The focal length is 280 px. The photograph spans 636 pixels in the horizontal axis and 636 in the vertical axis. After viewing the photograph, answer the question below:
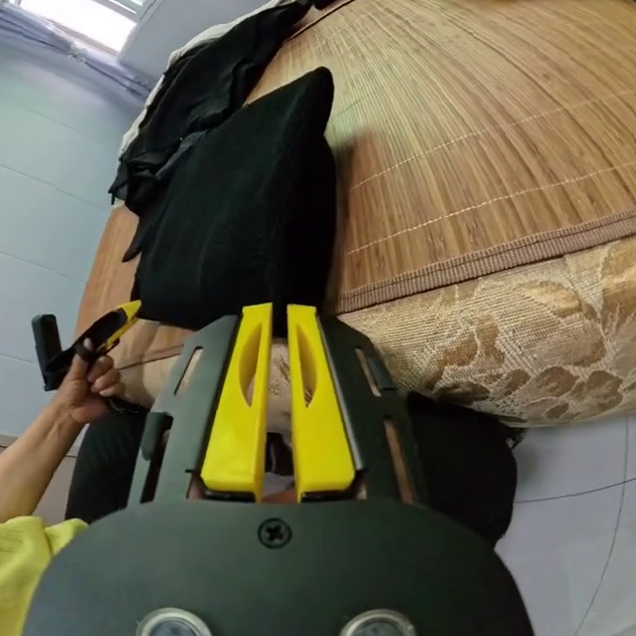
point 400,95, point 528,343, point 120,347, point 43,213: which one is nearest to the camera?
point 528,343

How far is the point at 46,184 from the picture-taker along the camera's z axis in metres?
1.215

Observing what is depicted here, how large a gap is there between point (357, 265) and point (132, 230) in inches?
36.85

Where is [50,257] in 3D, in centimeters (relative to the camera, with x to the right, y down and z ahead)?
(-169.7, -40.1, 124.7)

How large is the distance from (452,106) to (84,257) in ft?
6.947

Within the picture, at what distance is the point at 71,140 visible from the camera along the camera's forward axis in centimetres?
135.8

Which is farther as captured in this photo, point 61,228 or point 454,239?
point 61,228

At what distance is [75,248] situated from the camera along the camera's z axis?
140.3cm

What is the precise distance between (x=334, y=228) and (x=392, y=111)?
162 mm

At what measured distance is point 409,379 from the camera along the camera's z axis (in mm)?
198

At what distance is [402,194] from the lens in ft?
0.746

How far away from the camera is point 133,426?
0.536m

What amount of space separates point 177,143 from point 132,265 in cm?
38.6

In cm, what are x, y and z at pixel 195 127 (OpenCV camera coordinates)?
(-30.3, -49.9, 58.2)

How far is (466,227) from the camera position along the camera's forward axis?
185 mm

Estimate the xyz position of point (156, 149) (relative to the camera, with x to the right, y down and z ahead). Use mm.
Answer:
(-512, -559, 719)

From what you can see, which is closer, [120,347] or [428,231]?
[428,231]

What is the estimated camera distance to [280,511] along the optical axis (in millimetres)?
48

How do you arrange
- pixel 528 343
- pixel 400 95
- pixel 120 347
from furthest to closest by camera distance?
pixel 120 347 > pixel 400 95 > pixel 528 343

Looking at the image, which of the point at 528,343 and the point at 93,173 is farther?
the point at 93,173

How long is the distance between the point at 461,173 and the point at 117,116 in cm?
291.5

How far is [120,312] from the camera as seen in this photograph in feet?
1.114

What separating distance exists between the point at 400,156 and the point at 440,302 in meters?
0.153
